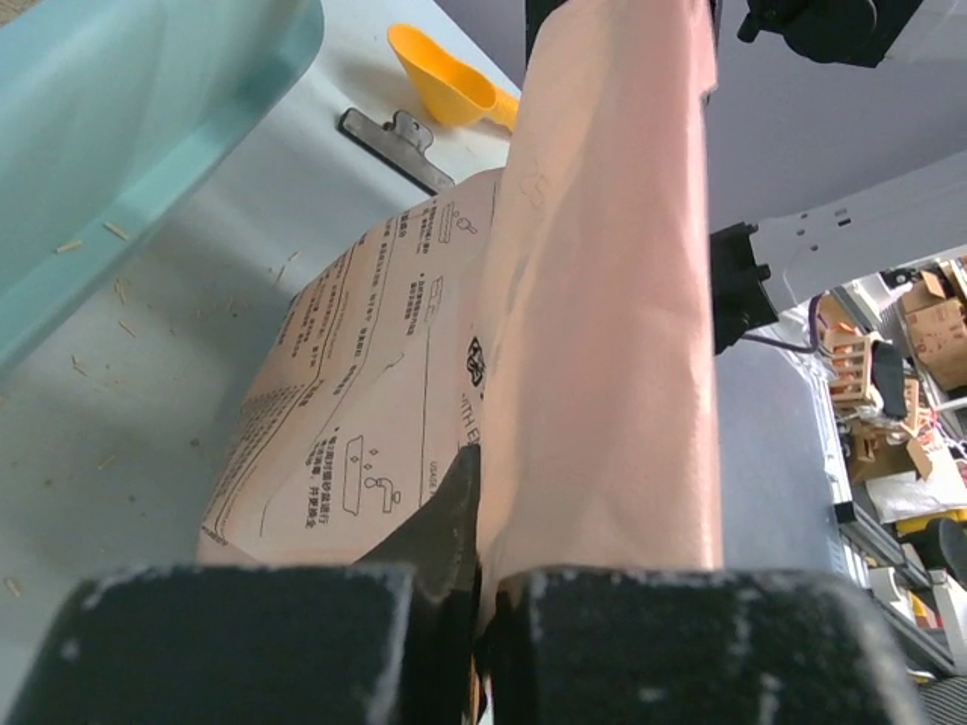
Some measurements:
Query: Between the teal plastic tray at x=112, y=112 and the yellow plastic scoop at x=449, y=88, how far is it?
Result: 33.3 cm
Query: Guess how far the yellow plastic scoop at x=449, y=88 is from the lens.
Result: About 45.9 cm from the camera.
